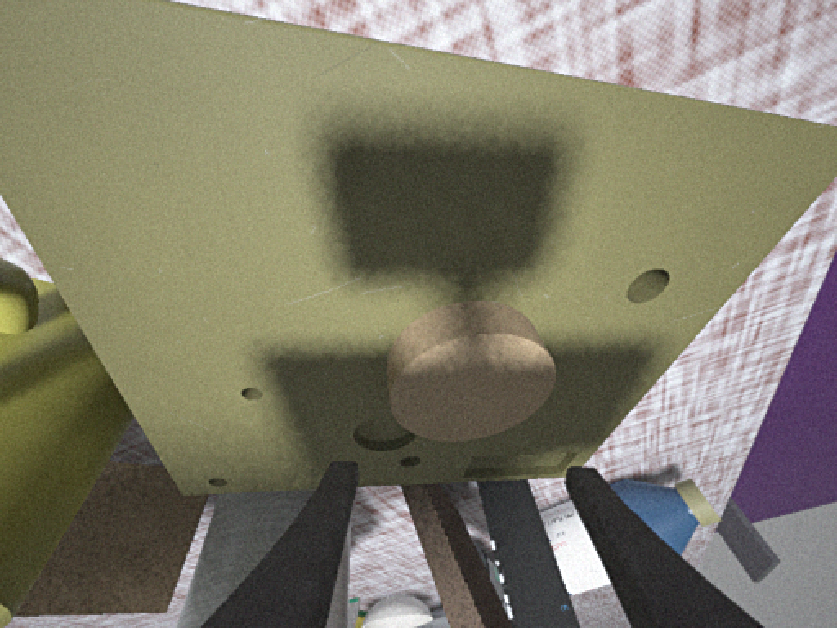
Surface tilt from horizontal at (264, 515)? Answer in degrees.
90 deg
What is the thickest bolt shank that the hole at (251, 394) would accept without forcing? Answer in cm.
0.7 centimetres
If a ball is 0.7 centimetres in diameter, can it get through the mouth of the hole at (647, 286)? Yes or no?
Yes
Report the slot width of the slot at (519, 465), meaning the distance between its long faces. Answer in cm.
2.1 centimetres
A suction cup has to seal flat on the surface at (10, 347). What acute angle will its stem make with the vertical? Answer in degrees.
90 deg
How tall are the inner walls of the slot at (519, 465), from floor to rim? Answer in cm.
0.4 centimetres
